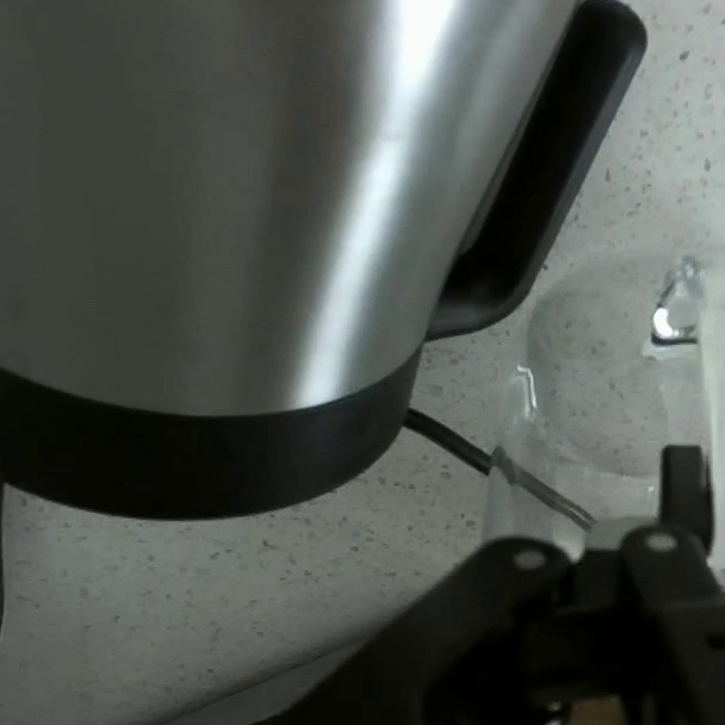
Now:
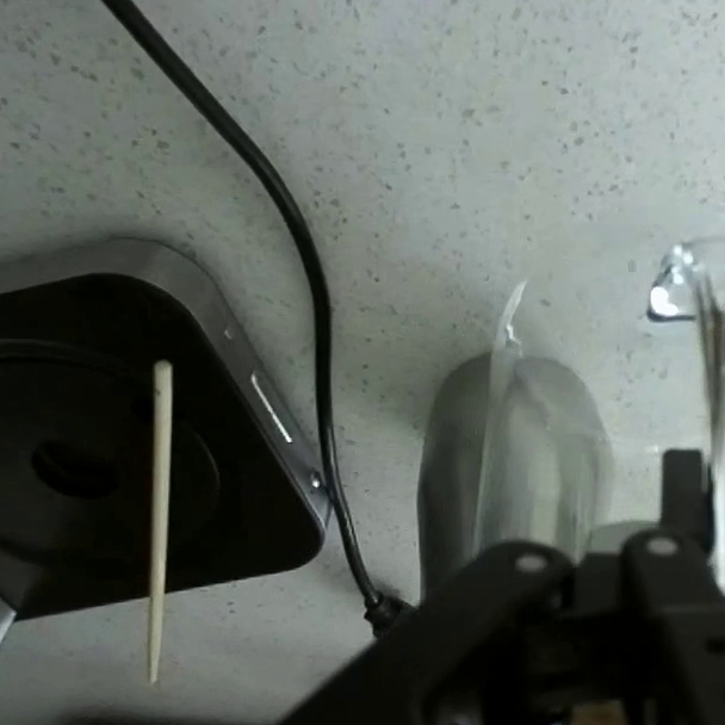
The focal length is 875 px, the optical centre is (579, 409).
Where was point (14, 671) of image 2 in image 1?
out of view
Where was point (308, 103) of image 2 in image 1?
[586, 466]
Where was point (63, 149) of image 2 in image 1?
[390, 545]
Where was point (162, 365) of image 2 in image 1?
hidden
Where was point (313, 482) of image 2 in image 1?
out of view
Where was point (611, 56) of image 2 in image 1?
out of view
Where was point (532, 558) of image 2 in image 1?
on the gripper
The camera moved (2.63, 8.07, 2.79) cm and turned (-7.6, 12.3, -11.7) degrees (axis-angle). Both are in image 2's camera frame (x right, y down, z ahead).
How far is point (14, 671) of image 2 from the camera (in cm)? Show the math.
In image 1: out of view, so can't triangulate
Depth ≈ 54.0 cm
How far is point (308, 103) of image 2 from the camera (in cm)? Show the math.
In image 1: (586, 466)
Lens distortion: small
With the camera's turn undone = (586, 466) rotated by (7.6, -12.3, 11.7) degrees = (397, 331)
Disparity in y = 331 − 103 = 228 px
Pixels from centre = 331 − 409 = -78 px
Depth = (focal length × move down − pixels from centre × move ahead) ÷ disparity = (875 × 8.07 − (-78) × 2.79) ÷ 228 = (7061.25 − (-217.62)) ÷ 228 = 7278.87 ÷ 228 = 31.9 cm
